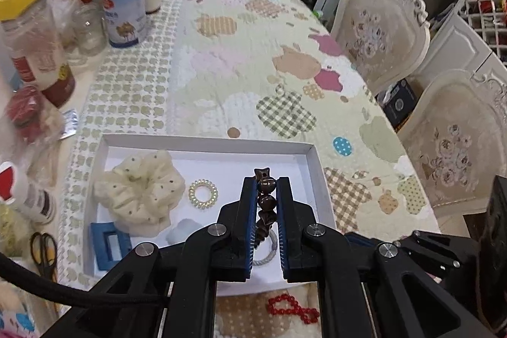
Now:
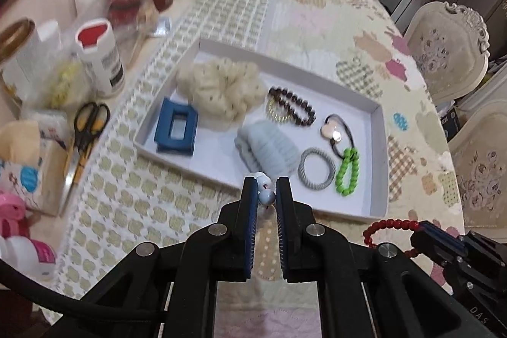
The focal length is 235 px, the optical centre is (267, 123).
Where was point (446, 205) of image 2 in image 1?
[412, 215]
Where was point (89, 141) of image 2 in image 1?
[51, 272]
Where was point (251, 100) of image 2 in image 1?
[169, 198]
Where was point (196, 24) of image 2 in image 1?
[100, 110]
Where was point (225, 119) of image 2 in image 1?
[152, 224]
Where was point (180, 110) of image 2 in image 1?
[108, 230]
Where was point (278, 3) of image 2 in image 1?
[183, 47]
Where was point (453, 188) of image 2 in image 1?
[417, 192]
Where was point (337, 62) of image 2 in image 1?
[257, 102]
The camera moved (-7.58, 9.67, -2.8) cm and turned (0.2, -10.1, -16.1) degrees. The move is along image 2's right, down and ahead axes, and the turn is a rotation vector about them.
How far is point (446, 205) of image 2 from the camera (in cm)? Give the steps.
Match in image 1: (412, 215)
Lens distortion: too large to triangulate
Depth by eye ≈ 35.1 cm
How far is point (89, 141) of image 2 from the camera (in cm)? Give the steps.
Match in image 1: (51, 272)
Lens distortion: too large to triangulate
Depth by eye ≈ 24.5 cm
